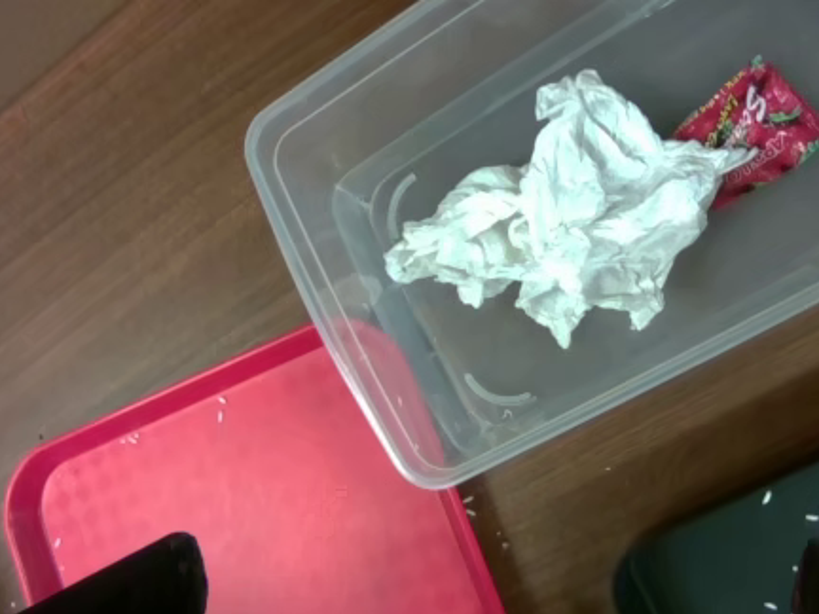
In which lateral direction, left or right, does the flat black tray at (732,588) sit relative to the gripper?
right
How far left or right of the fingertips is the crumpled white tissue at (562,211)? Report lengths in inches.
1.2 in to the right
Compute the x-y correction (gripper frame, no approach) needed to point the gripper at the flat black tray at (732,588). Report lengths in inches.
4.8 in to the right / 7.2 in down
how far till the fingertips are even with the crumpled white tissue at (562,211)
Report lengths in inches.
roughly 9.1 in
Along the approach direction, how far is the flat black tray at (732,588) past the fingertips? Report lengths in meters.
roughly 0.168 m
